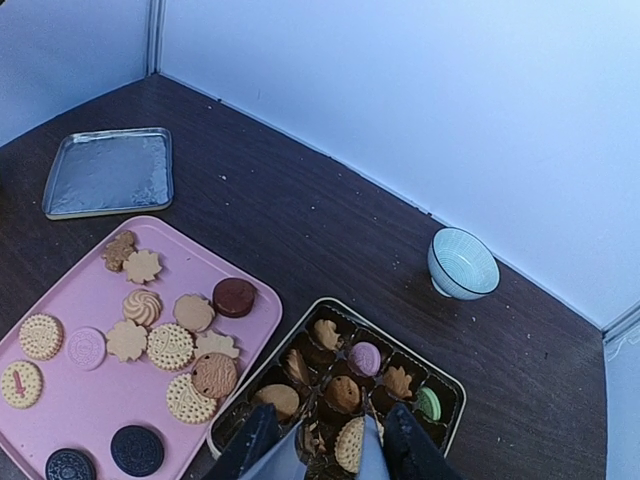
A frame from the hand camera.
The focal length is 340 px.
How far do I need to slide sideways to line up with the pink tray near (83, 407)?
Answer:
Left by 21.8 cm.
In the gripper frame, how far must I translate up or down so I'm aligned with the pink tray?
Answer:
Down by 14.3 cm.
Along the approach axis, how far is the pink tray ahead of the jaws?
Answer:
8.1 cm.
